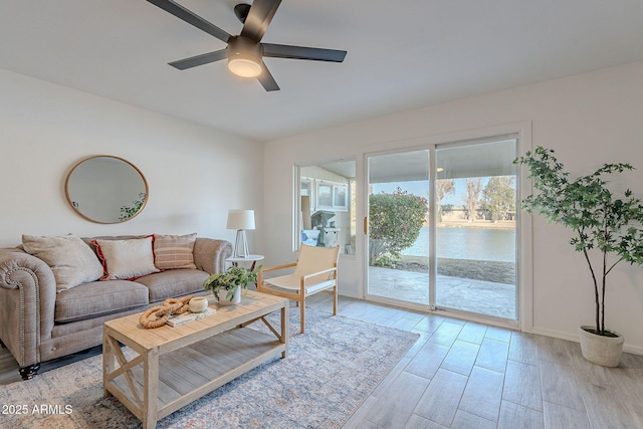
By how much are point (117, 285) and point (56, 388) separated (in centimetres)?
77

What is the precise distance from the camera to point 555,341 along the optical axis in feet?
8.34

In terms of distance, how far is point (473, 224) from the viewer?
123 inches

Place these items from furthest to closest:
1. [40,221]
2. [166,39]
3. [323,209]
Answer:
[323,209] → [40,221] → [166,39]

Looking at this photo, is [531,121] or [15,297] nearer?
[15,297]

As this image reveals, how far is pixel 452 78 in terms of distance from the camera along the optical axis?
8.63 feet

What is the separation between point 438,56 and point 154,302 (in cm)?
330

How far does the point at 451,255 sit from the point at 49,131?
4423 millimetres

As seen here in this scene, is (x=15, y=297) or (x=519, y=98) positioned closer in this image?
(x=15, y=297)

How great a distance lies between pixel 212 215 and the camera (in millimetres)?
4168

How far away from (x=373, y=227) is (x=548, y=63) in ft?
7.81

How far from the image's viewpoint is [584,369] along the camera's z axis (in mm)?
2057

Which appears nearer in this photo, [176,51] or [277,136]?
[176,51]

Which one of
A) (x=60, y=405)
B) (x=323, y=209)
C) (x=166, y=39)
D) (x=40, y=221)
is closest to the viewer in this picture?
(x=60, y=405)

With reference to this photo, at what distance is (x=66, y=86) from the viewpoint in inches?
111

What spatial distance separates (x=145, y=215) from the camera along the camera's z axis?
344 cm

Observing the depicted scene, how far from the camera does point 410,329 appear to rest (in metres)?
2.79

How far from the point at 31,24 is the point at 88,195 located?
1.63 meters

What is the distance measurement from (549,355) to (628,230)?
1.14 metres

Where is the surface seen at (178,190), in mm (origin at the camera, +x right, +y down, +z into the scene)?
(-1929, -325, 3758)

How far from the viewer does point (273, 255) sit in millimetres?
4777

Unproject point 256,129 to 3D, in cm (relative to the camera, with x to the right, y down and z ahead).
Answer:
(-97, -128, 418)

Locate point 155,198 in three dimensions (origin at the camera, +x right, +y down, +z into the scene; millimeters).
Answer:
(-2100, -203, 3521)
